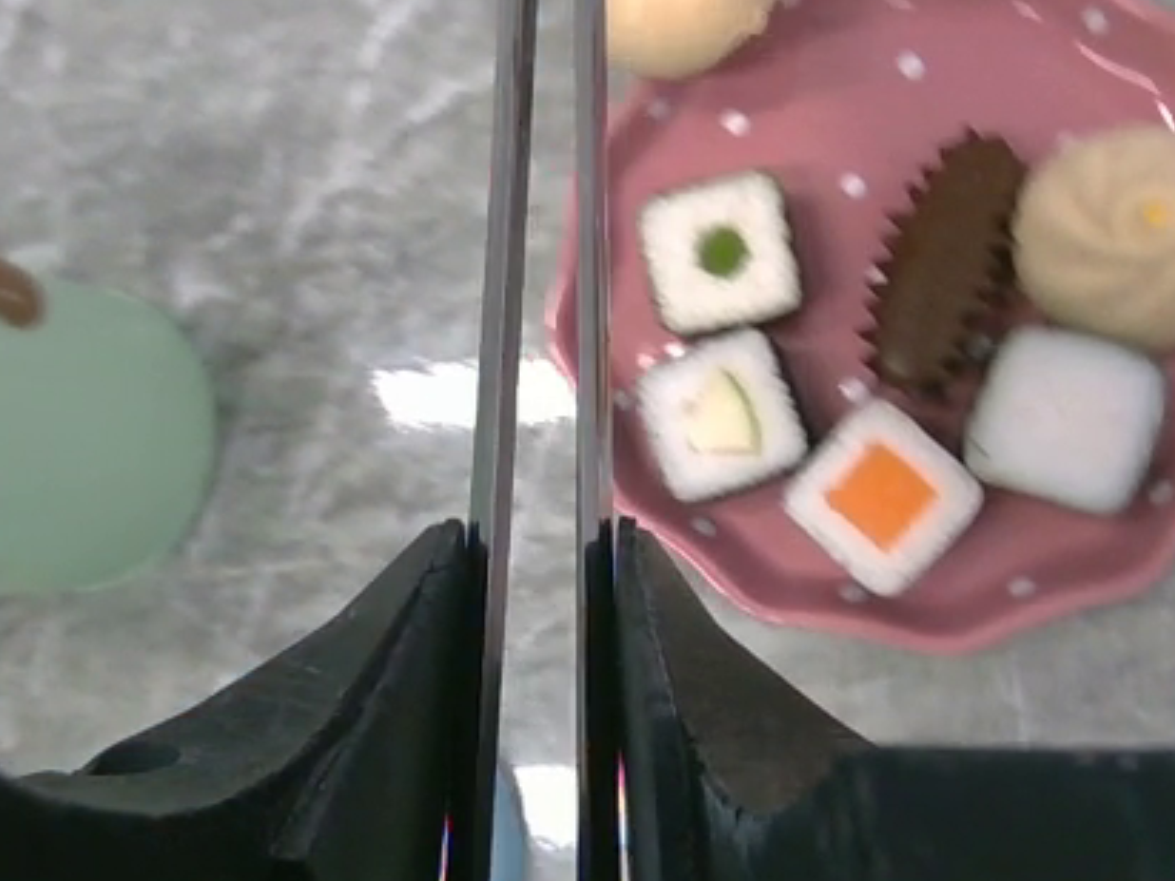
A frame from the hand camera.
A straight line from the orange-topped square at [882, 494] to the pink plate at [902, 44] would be 0.132 metres long.
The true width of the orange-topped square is 0.022 metres.
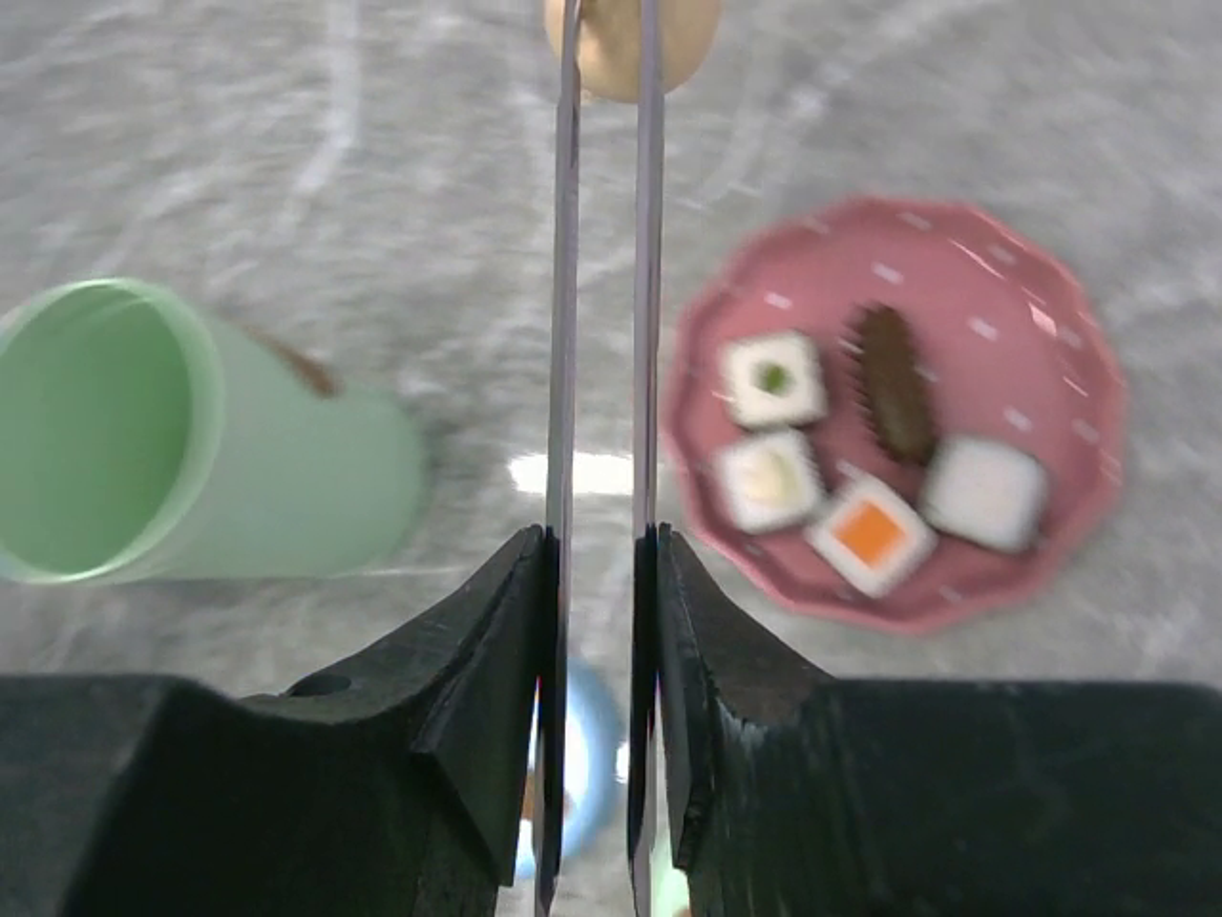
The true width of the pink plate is 0.190 metres.
